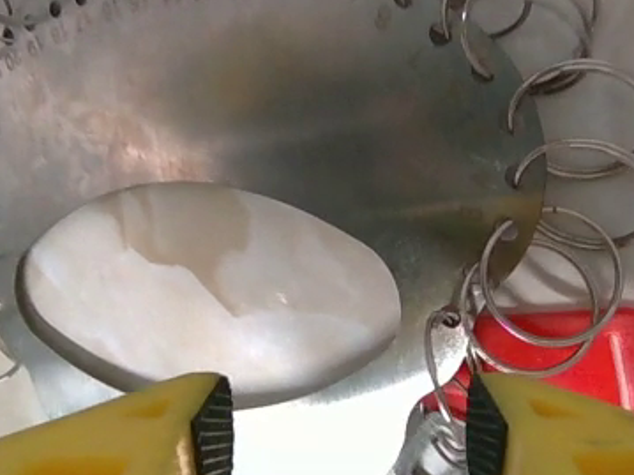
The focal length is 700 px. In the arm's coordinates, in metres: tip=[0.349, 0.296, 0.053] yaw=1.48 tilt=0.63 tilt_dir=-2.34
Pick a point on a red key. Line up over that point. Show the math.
Red key: pixel (611, 375)
Going straight down, the gripper lands at: (454, 324)
Error right in the image ≈ 0.027 m
Error up in the image ≈ -0.006 m
Image right, in the arm's axes = (cos(yaw), sin(yaw)) = (cos(1.48), sin(1.48)) = (0.091, 0.996)
Image up, in the arm's axes = (-sin(yaw), cos(yaw)) = (-0.996, 0.091)
Move = error right × image right + error up × image up = 0.027 × (0.091, 0.996) + (-0.006) × (-0.996, 0.091) = (0.008, 0.026) m
Target = tip + move = (0.349, 0.296) + (0.008, 0.026) = (0.357, 0.322) m
Length of the move = √(0.008² + 0.026²) = 0.027 m
Lined up to begin with (within 0.02 m)? 0.027 ≥ 0.02, so no
